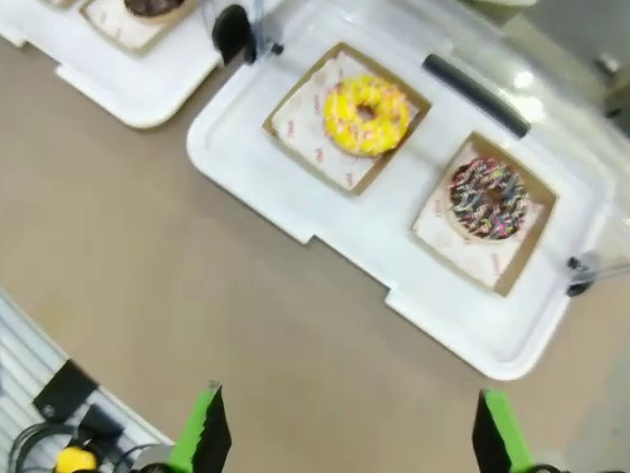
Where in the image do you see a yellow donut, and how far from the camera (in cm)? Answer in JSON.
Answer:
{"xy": [365, 113], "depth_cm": 48.3}

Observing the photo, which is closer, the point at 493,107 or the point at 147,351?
the point at 493,107

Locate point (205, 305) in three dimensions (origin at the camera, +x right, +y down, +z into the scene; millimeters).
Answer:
(-117, 72, 471)

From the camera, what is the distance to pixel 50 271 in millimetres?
467

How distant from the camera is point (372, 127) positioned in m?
0.472

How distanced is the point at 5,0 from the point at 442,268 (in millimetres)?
730

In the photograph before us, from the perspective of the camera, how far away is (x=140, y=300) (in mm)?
468

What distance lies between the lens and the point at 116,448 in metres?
0.552

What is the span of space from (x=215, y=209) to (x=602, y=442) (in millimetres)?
1353

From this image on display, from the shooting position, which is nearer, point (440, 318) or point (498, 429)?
point (498, 429)

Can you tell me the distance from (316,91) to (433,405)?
0.378 metres

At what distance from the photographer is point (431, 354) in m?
0.475

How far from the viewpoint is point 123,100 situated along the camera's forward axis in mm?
495

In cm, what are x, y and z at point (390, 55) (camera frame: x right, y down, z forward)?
(9.1, -22.2, 52.3)

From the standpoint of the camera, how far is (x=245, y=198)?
465mm

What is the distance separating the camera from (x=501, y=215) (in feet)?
1.522

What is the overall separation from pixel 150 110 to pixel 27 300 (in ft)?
0.870

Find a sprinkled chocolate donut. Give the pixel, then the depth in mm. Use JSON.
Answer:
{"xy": [488, 198], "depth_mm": 466}

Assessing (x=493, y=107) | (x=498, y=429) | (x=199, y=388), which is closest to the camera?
(x=498, y=429)
